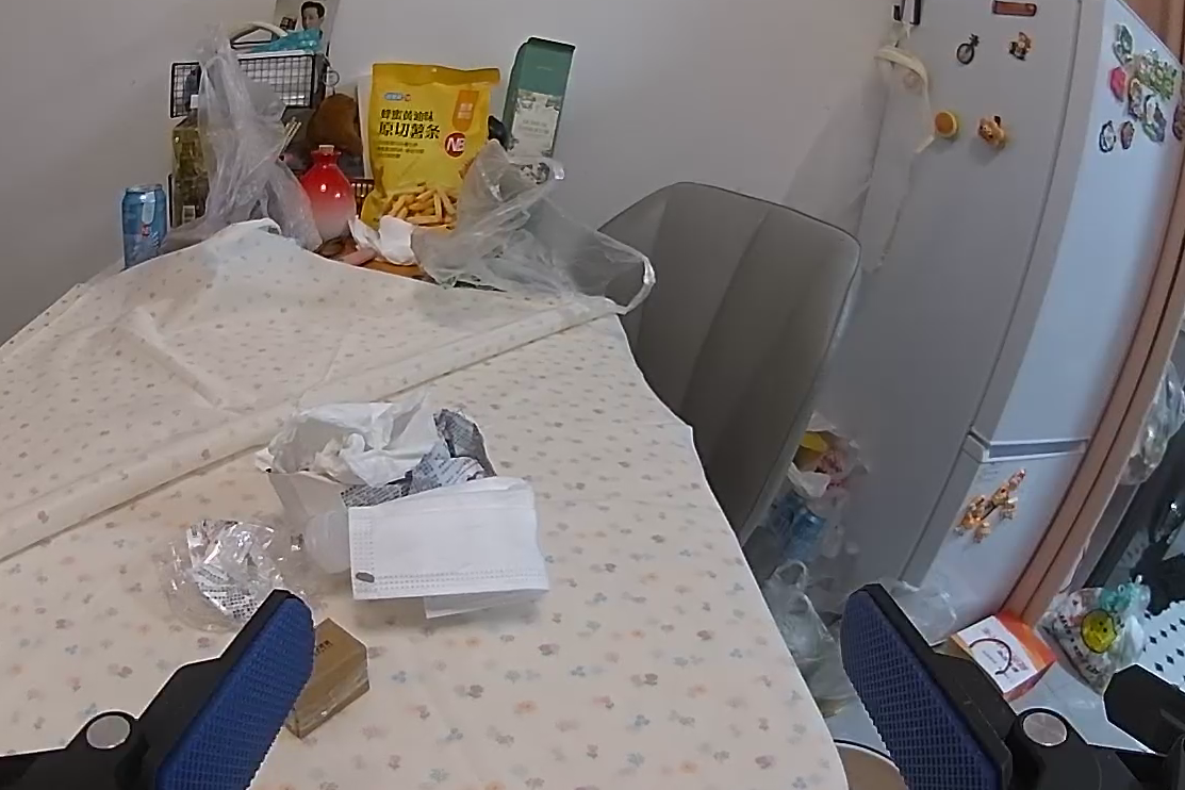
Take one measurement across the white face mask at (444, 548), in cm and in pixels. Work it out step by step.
True span ≈ 9.6 cm
Opposite edges: (348, 565), (537, 533)
Apparent span = √((537 − 348)² + (565 − 533)²) = 192 px
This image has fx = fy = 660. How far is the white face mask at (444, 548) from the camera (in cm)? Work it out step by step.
Depth = focal length × true span ÷ apparent span = 660 × 9.6 ÷ 192 = 33.0 cm
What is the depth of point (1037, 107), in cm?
83.5
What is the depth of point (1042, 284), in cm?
88.4
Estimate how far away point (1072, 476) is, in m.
1.167
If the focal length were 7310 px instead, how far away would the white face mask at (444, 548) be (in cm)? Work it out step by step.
Depth = focal length × true span ÷ apparent span = 7310 × 9.6 ÷ 192 = 365.5 cm
